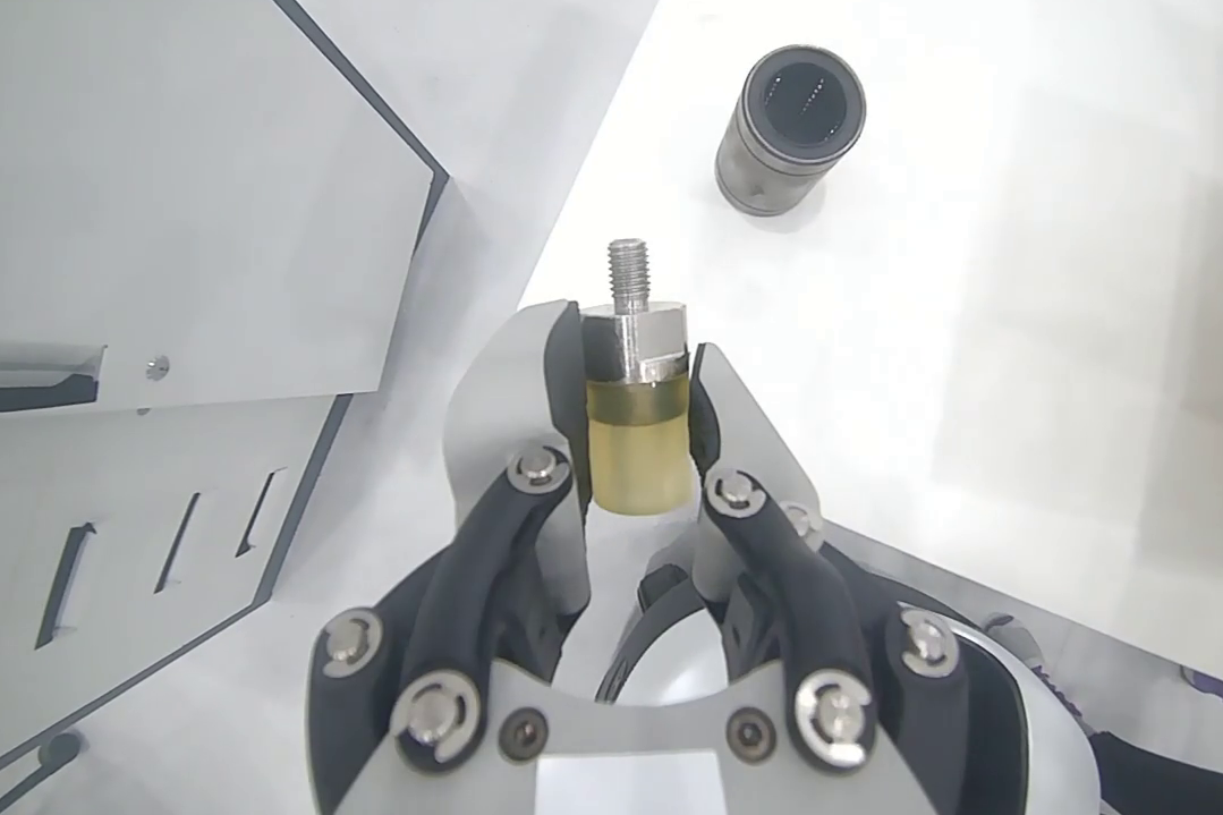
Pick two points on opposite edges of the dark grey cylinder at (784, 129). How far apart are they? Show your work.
Physical size ≈ 4.8 cm
Endpoints: (742, 89), (828, 171)
Size in the image = √((828 − 742)² + (171 − 89)²) = 119 px
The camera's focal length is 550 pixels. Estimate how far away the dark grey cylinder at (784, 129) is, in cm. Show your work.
Distance = focal length × physical size ÷ size in the image = 550 × 4.8 ÷ 119 = 22.2 cm
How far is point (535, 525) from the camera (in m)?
0.083
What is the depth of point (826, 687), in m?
0.062
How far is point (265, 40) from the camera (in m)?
0.437
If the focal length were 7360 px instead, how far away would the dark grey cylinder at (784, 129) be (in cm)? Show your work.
Distance = focal length × physical size ÷ size in the image = 7360 × 4.8 ÷ 119 = 296.9 cm
